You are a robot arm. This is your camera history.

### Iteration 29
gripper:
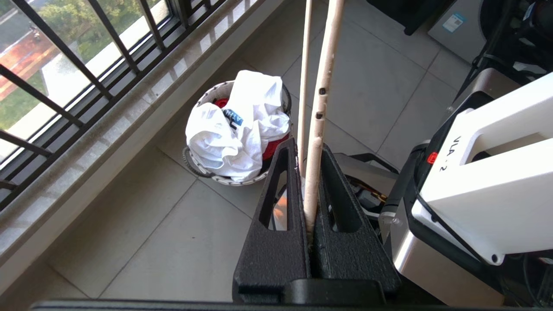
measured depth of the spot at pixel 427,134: 141 cm

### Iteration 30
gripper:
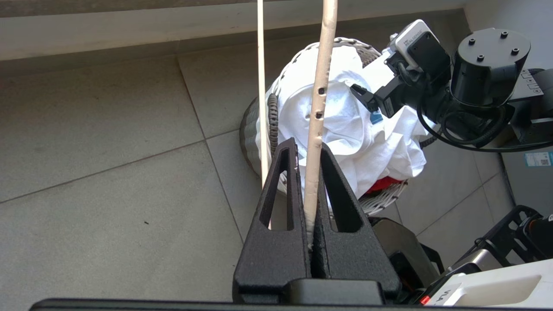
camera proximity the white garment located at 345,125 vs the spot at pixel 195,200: the white garment located at 345,125
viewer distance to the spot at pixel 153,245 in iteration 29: 112 cm
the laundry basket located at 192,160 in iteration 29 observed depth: 92 cm
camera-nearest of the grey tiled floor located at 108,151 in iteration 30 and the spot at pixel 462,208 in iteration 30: the grey tiled floor located at 108,151 in iteration 30
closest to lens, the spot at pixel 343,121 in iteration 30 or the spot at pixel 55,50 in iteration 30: the spot at pixel 343,121 in iteration 30
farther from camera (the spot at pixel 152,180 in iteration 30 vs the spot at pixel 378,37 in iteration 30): the spot at pixel 378,37 in iteration 30
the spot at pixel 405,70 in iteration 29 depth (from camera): 150 cm
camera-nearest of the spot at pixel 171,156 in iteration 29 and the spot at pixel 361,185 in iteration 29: the spot at pixel 361,185 in iteration 29
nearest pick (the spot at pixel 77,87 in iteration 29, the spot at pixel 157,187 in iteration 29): the spot at pixel 77,87 in iteration 29
